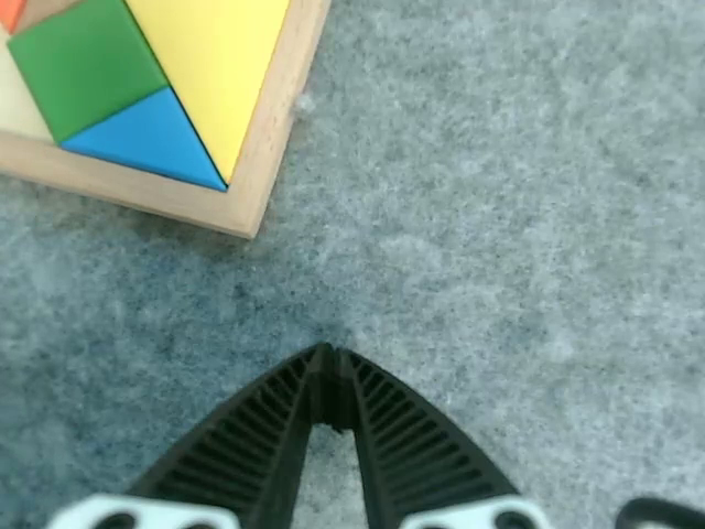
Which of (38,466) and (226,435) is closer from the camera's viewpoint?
(226,435)

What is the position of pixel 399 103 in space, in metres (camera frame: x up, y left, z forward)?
(0.047, -0.010, 0.144)

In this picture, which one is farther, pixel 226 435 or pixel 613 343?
pixel 613 343

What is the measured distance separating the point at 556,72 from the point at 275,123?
0.084 meters

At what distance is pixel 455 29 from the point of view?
0.486 feet

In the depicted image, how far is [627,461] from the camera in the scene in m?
0.128

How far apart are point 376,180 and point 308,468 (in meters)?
0.079

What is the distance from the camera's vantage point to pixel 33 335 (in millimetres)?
130

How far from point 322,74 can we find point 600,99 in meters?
0.082

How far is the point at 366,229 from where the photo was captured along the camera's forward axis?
0.452 feet

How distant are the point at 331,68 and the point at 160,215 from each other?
2.52 inches

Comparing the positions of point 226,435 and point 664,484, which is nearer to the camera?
point 226,435

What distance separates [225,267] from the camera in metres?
0.135

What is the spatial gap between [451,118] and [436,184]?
2.0 cm

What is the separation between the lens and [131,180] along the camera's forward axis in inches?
5.16

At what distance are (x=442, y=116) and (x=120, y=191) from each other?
0.090 metres

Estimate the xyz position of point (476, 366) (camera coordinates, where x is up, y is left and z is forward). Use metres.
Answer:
(-0.027, -0.030, 0.132)

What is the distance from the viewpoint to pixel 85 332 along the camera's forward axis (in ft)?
0.429

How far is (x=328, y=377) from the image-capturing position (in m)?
0.112

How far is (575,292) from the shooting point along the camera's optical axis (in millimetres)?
136

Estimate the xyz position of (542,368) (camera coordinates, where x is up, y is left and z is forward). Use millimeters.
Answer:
(-27, -47, 132)
